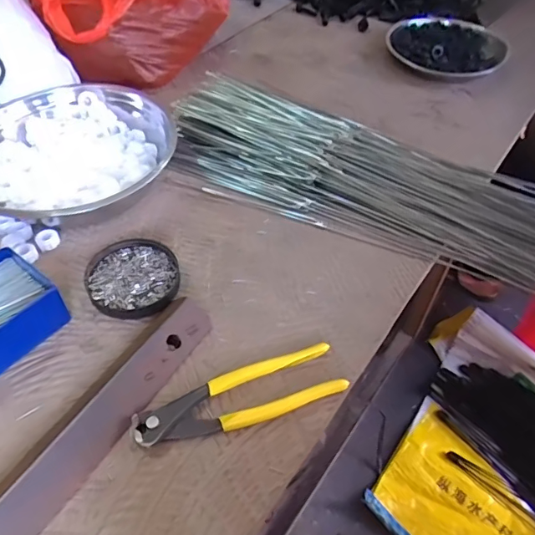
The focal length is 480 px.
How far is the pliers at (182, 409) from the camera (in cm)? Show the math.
Edges: (142, 446), (346, 379)
Physical size parallel to the image plane ≈ 16.9 cm
Size in the image = √((346 − 142)² + (446 − 379)²) = 215 px
Distance from the camera = focal length × physical size ÷ size in the image = 480 × 16.9 ÷ 215 = 37.7 cm
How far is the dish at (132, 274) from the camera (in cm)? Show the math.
Edges: (84, 279), (180, 279)
Physical size parallel to the image plane ≈ 9.3 cm
Size in the image = 180 − 84 = 96 px
Distance from the camera = focal length × physical size ÷ size in the image = 480 × 9.3 ÷ 96 = 46.5 cm
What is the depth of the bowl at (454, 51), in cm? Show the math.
Edges: (385, 38), (507, 57)
Physical size parallel to the image plane ≈ 19.8 cm
Size in the image = √((507 − 385)² + (57 − 38)²) = 123 px
Distance from the camera = focal length × physical size ÷ size in the image = 480 × 19.8 ÷ 123 = 77.3 cm
